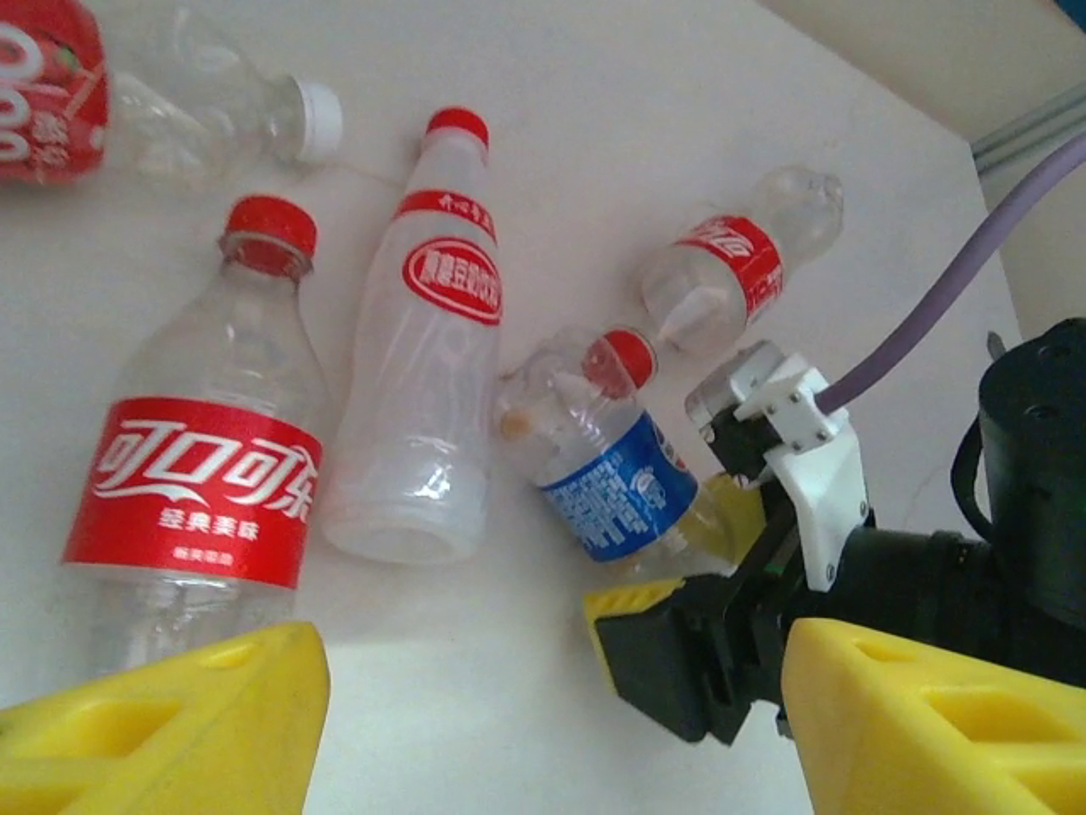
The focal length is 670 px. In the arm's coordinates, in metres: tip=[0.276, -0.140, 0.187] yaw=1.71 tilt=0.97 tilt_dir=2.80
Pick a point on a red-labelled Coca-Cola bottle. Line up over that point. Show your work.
Red-labelled Coca-Cola bottle: pixel (201, 484)
Going straight down, the gripper lands at: (270, 662)
Gap right in the picture ≈ -0.037 m
Gap up in the picture ≈ 0.044 m
Picture right, in the arm's axes = (cos(yaw), sin(yaw)) = (cos(1.71), sin(1.71)) = (-0.139, 0.990)
Picture up, in the arm's axes = (-sin(yaw), cos(yaw)) = (-0.990, -0.139)
Move = gap right × picture right + gap up × picture up = -0.037 × (-0.139, 0.990) + 0.044 × (-0.990, -0.139) = (-0.038, -0.043) m
Goal = tip + move = (0.276, -0.140) + (-0.038, -0.043) = (0.238, -0.183) m
Length of the move = √((-0.038)² + (-0.043)²) = 0.057 m
Already lined up (within 0.02 m)? 0.057 ≥ 0.02, so no
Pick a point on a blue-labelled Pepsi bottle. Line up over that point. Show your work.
Blue-labelled Pepsi bottle: pixel (603, 472)
Going straight down, the gripper lands at: (270, 662)
Gap right in the picture ≈ 0.104 m
Gap up in the picture ≈ 0.071 m
Picture right, in the arm's axes = (cos(yaw), sin(yaw)) = (cos(1.71), sin(1.71)) = (-0.139, 0.990)
Picture up, in the arm's axes = (-sin(yaw), cos(yaw)) = (-0.990, -0.139)
Move = gap right × picture right + gap up × picture up = 0.104 × (-0.139, 0.990) + 0.071 × (-0.990, -0.139) = (-0.085, 0.093) m
Goal = tip + move = (0.276, -0.140) + (-0.085, 0.093) = (0.191, -0.047) m
Length of the move = √((-0.085)² + 0.093²) = 0.126 m
Already lined up (within 0.02 m)? 0.126 ≥ 0.02, so no
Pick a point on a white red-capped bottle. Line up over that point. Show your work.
White red-capped bottle: pixel (425, 382)
Going straight down, the gripper lands at: (270, 662)
Gap right in the picture ≈ 0.030 m
Gap up in the picture ≈ 0.095 m
Picture right, in the arm's axes = (cos(yaw), sin(yaw)) = (cos(1.71), sin(1.71)) = (-0.139, 0.990)
Picture up, in the arm's axes = (-sin(yaw), cos(yaw)) = (-0.990, -0.139)
Move = gap right × picture right + gap up × picture up = 0.030 × (-0.139, 0.990) + 0.095 × (-0.990, -0.139) = (-0.098, 0.016) m
Goal = tip + move = (0.276, -0.140) + (-0.098, 0.016) = (0.178, -0.124) m
Length of the move = √((-0.098)² + 0.016²) = 0.099 m
Already lined up (within 0.02 m)? 0.099 ≥ 0.02, so no
